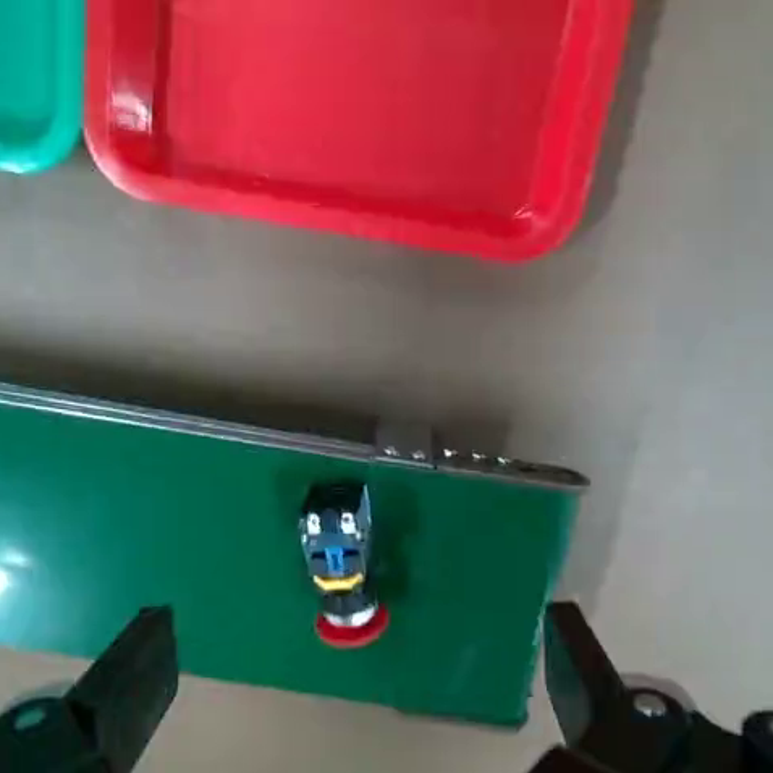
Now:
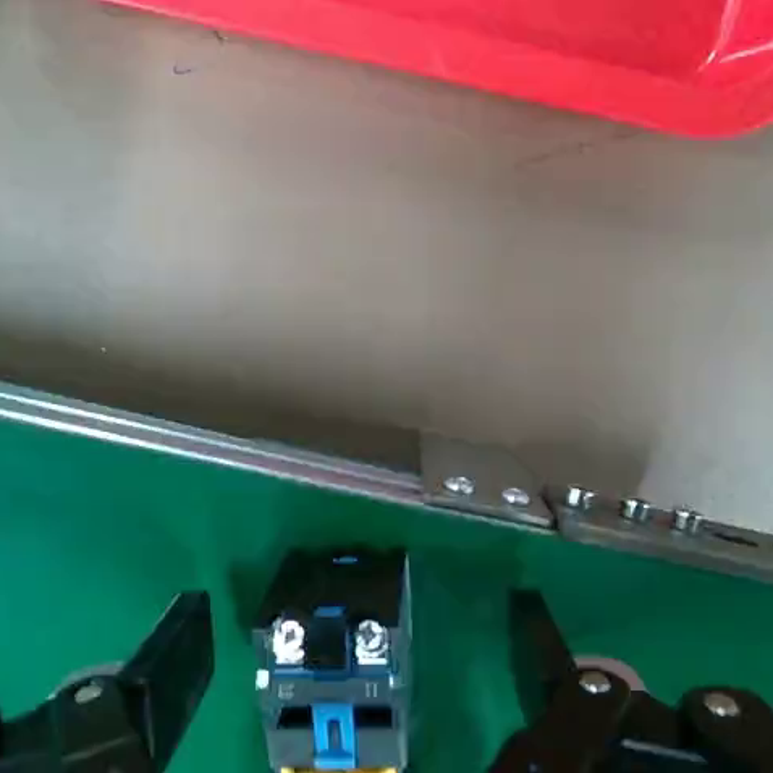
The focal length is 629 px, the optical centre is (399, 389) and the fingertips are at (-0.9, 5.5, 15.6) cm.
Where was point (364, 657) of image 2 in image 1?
[345, 528]
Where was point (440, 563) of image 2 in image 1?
[384, 489]
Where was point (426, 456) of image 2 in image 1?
[379, 433]
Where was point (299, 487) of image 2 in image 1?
[314, 455]
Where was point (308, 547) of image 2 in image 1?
[319, 483]
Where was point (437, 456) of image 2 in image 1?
[384, 433]
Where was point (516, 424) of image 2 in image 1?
[434, 408]
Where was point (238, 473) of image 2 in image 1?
[284, 450]
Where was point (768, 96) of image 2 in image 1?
[540, 246]
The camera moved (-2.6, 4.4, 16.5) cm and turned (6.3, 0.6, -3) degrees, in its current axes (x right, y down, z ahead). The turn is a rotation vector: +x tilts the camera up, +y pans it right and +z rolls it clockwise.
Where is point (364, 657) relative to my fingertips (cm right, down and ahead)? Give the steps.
Match in image 1: (345, 528)
Lens distortion: small
Without the rotation = (345, 528) rotated by (-6.3, -0.6, 3) degrees = (327, 599)
Shift in y = 599 - 657 = -58 px
Pixels from centre = 599 - 389 = 210 px
Depth = (focal length * move down - pixels from centre * move ahead) / shift = (629 * 4.4 - 210 * 16.5) / (-58) = (2767.6 - 3465) / (-58) = -697.4 / (-58) = 12.0 cm
Right of the camera = (x - centre x) * depth / focal length = (364 - 399) * 12.0 / 629 = -0.7 cm
Down from the camera = (y - centre y) * depth / focal length = (657 - 389) * 12.0 / 629 = 5.1 cm
Offset = (right, down, depth) - fingertips = (-0.7, 5.1, 12.0) - (-0.9, 5.5, 15.6) = (0.2, -0.4, -3.6) cm
Is that point where the fingertips would close? maybe
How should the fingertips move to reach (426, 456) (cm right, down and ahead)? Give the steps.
Match in image 1: (379, 433)
Lens distortion: small
Without the rotation = (379, 433) rotated by (-6.3, -0.6, 3) degrees = (368, 502)
Shift in x = 368 - 426 = -58 px
Pixels from centre = 368 - 399 = -31 px
Depth = (focal length * move right - pixels from centre * move ahead) / shift = (629 * (-2.6) - (-31) * 16.5) / (-58) = (-1635.4 - (-511.5)) / (-58) = -1123.9 / (-58) = 19.4 cm
Right of the camera = (x - centre x) * depth / focal length = (426 - 399) * 19.4 / 629 = 0.8 cm
Down from the camera = (y - centre y) * depth / focal length = (456 - 389) * 19.4 / 629 = 2.1 cm
Offset = (right, down, depth) - fingertips = (0.8, 2.1, 19.4) - (-0.9, 5.5, 15.6) = (1.7, -3.4, 3.8) cm
Is that point where the fingertips would close? no
